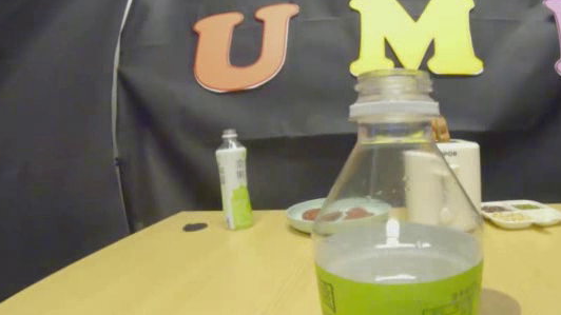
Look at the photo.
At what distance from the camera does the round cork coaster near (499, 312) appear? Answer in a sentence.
The depth is 21.1 cm.
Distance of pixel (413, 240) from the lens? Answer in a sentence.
Its depth is about 9.4 cm.
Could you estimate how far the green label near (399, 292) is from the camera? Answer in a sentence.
It's roughly 8.8 cm from the lens.
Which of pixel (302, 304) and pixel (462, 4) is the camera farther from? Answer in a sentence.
I think pixel (462, 4).
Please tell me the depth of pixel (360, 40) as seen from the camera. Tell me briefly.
Close to 80.6 cm.
